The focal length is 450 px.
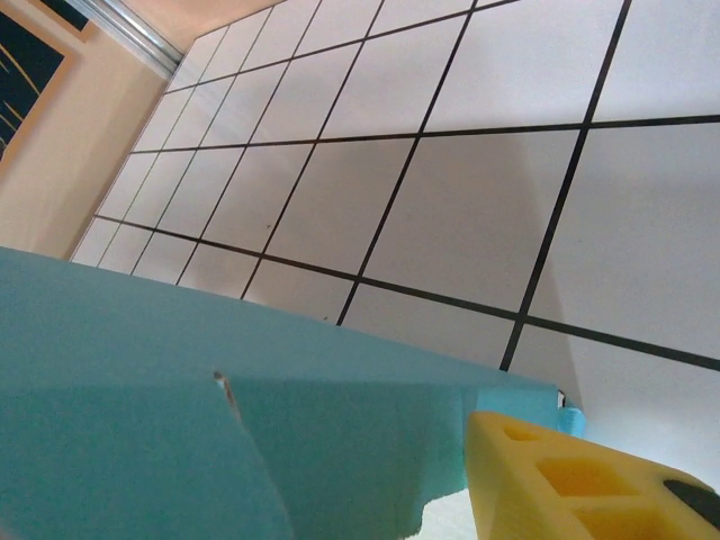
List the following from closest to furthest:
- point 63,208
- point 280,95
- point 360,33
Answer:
point 360,33
point 280,95
point 63,208

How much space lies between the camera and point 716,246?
0.161m

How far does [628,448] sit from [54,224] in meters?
0.755

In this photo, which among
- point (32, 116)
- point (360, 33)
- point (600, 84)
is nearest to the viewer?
point (600, 84)

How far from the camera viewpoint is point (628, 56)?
0.213 metres

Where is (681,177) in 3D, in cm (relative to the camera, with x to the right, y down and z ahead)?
(13.0, -3.9, 17.7)

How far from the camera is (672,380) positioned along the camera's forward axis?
0.153 meters

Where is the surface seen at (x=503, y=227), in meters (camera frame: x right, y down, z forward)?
(0.070, -0.023, 0.217)

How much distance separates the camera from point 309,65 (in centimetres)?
40.5

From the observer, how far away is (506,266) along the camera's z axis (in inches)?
8.18

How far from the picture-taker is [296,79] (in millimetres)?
410

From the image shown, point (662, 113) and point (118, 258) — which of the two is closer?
point (662, 113)

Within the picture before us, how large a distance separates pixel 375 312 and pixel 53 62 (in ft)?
2.184

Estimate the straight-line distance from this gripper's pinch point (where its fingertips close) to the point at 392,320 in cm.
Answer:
14.3

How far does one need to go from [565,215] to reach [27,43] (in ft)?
2.419

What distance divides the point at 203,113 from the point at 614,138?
0.455 m

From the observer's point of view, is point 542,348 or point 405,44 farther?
point 405,44

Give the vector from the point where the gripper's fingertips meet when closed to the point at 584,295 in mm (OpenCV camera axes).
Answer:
(90, -26, 88)

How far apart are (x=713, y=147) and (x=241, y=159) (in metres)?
0.350

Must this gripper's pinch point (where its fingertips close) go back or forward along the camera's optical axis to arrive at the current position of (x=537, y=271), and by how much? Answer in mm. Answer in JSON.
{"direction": "forward", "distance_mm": 105}

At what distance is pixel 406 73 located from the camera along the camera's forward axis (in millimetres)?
313

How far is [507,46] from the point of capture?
0.264 m

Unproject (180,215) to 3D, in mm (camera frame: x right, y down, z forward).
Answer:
(-178, -59, 441)

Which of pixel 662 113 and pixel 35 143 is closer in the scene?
pixel 662 113

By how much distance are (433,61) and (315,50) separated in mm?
157

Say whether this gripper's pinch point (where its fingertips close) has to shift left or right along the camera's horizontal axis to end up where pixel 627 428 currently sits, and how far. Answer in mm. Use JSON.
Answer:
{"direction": "right", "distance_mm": 92}

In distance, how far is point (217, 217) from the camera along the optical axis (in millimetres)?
393
